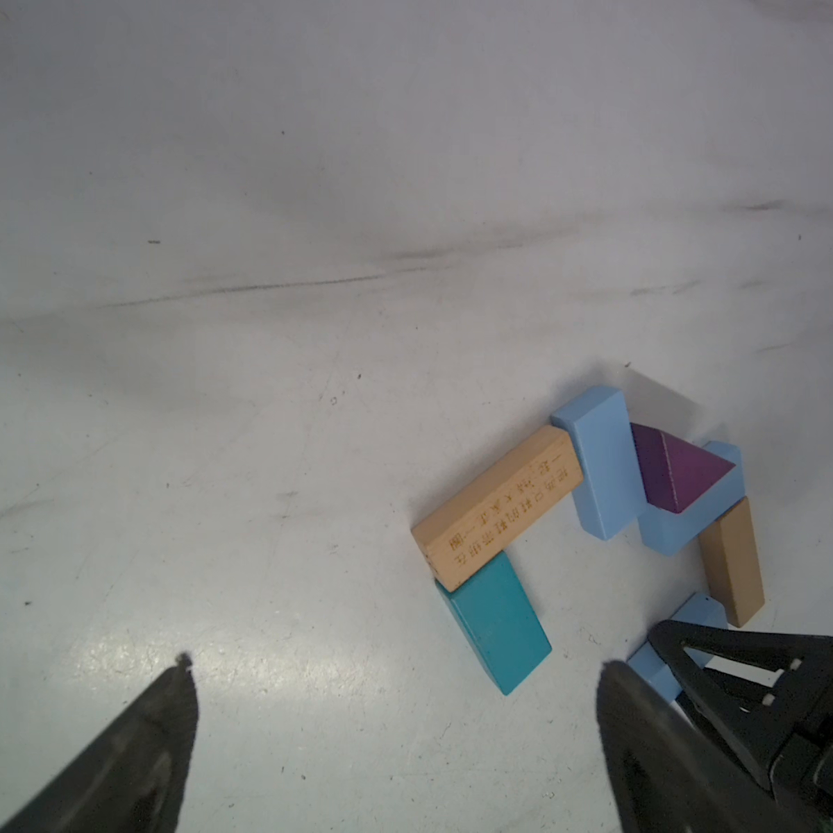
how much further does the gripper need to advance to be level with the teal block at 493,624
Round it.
About 8 cm.
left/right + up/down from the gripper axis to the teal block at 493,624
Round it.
To center the teal block at 493,624 on the tool axis, the gripper moves 5 cm to the right and 7 cm down.
